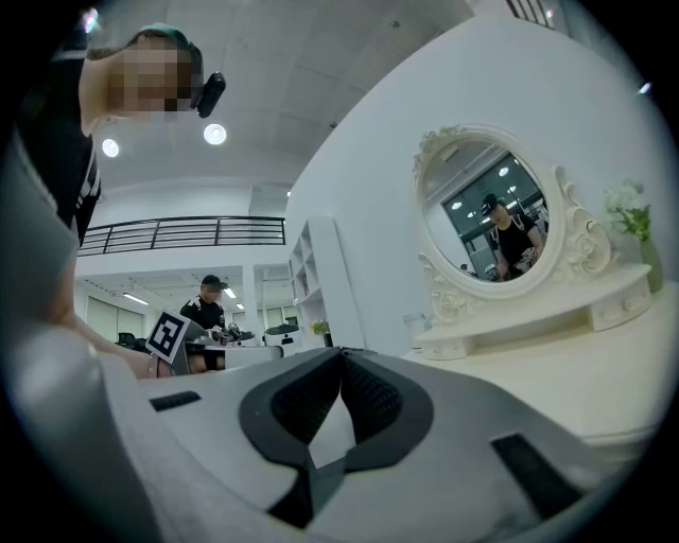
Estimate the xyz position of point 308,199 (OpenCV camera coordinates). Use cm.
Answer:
(-45.3, -96.7, 215.9)

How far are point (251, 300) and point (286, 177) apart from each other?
3936mm

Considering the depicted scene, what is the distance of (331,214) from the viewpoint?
5.055 feet

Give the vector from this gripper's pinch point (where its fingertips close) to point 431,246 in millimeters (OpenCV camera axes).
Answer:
(391, -141, 510)

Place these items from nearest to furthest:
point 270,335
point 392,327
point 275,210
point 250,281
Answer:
1. point 392,327
2. point 270,335
3. point 250,281
4. point 275,210

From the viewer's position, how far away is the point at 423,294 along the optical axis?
722 mm

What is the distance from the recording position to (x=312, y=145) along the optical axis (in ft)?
13.630

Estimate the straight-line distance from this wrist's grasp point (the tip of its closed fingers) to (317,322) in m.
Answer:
1.271

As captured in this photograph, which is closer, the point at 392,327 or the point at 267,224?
the point at 392,327

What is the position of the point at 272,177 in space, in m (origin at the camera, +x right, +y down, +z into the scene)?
(-2.132, -2.832, 4.425)

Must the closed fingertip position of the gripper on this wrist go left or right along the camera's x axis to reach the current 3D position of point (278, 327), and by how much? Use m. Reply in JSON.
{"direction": "left", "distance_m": 0.922}

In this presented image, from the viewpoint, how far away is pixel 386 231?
0.925 metres

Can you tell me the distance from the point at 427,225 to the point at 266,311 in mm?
5414

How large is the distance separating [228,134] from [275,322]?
583.5cm

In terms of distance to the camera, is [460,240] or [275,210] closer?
[460,240]

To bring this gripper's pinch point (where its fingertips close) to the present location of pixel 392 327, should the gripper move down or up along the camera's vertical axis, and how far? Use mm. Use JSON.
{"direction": "down", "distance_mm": 307}

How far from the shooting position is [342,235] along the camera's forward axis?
1.377 meters

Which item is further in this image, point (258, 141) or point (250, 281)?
point (258, 141)

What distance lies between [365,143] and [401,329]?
1310 millimetres

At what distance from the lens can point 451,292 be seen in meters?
0.552

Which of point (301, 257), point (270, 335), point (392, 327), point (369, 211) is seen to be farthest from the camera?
point (270, 335)

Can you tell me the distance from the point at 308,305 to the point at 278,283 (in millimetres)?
3199

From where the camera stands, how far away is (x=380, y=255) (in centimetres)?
98.5

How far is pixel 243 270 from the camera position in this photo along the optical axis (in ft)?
9.761

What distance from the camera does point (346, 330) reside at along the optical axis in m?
1.118

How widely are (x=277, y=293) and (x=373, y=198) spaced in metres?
4.514

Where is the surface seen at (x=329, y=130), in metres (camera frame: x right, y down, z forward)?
(-0.306, -3.978, 3.814)
